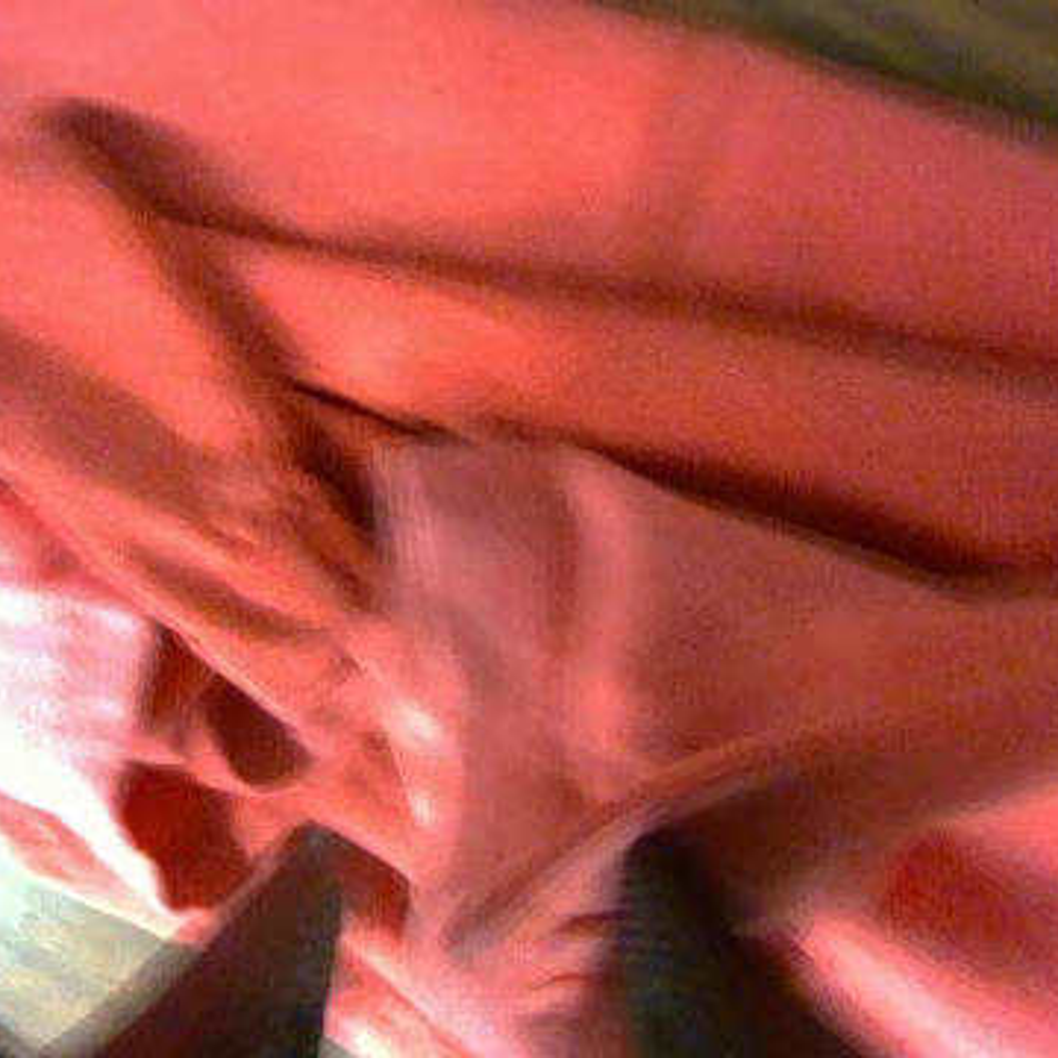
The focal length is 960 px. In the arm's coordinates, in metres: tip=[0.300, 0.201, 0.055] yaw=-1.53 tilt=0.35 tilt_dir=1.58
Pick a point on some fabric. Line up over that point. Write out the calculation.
Fabric: pixel (474, 430)
Spot straight below the gripper: (540, 746)
Gap right in the image ≈ -0.018 m
Gap up in the image ≈ 0.030 m
Image right, in the arm's axes = (cos(yaw), sin(yaw)) = (cos(-1.53), sin(-1.53)) = (0.041, -0.999)
Image up, in the arm's axes = (-sin(yaw), cos(yaw)) = (0.999, 0.041)
Move = gap right * image right + gap up * image up = -0.018 * (0.041, -0.999) + 0.030 * (0.999, 0.041) = (0.029, 0.019) m
Target = tip + move = (0.300, 0.201) + (0.029, 0.019) = (0.329, 0.220) m
Distance to move = sqrt(0.029^2 + 0.019^2) = 0.035 m
Lined up before the move (within 0.02 m)? 0.035 >= 0.02, so no
